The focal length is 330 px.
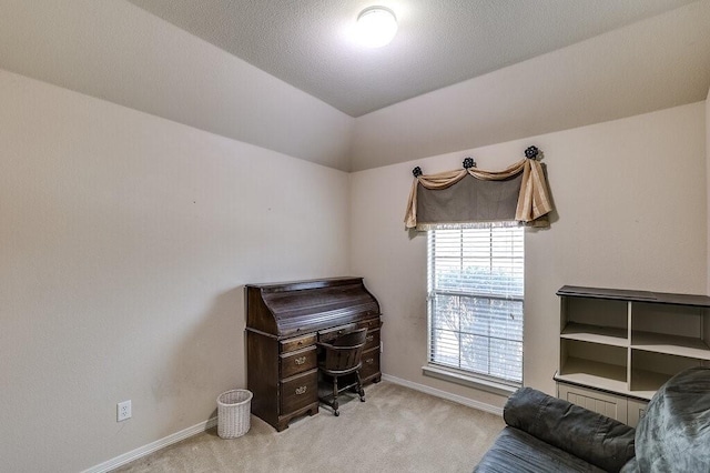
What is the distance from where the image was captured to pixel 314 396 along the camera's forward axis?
288cm

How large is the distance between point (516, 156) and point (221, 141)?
8.47ft

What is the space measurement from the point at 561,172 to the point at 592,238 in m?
0.56

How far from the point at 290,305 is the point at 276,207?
1022 millimetres

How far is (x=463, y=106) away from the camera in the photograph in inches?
108

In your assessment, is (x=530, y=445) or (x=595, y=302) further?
(x=595, y=302)

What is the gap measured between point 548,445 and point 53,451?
289 cm

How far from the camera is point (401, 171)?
3.61 metres

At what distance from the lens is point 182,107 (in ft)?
8.11

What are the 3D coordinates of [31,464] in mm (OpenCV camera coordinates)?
(-1915, 1350, 1937)

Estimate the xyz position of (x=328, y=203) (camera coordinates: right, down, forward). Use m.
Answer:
(-0.31, -0.39, 3.86)

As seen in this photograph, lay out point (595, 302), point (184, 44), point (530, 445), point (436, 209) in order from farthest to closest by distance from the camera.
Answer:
point (436, 209) > point (595, 302) > point (184, 44) > point (530, 445)

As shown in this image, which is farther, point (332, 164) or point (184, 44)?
point (332, 164)

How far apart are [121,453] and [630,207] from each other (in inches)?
157

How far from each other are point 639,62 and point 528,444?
237 cm

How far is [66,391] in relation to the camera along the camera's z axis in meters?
2.06

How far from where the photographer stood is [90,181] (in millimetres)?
2170

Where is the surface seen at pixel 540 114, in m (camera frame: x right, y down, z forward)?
(1.46, -0.95, 2.57)

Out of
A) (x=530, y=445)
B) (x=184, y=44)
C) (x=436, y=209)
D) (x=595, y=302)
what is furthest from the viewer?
(x=436, y=209)

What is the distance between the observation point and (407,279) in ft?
11.6

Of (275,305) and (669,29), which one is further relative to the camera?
(275,305)

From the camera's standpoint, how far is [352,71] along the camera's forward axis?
2.43 m

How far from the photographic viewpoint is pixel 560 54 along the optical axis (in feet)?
7.05
